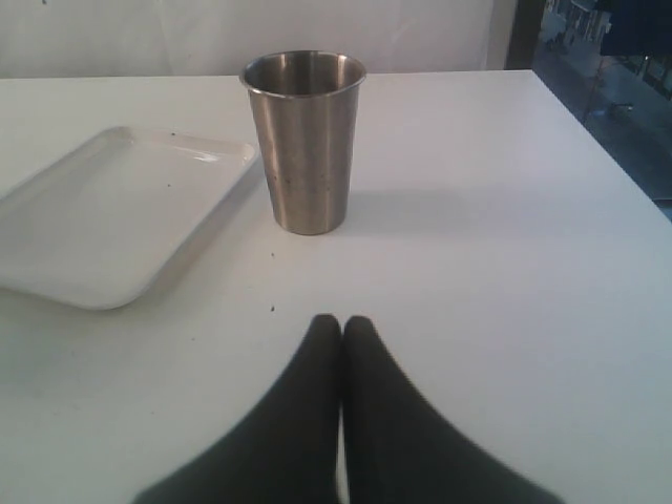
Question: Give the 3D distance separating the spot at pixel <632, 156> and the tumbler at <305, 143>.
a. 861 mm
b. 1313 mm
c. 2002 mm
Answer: c

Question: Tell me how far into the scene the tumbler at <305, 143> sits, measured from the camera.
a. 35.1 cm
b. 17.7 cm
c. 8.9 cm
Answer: a

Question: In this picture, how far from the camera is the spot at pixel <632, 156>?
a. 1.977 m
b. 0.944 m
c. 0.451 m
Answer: a

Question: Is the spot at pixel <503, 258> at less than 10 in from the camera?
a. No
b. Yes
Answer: a

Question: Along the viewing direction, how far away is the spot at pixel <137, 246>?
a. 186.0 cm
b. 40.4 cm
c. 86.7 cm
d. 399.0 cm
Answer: b

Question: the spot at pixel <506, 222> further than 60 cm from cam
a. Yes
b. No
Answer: b

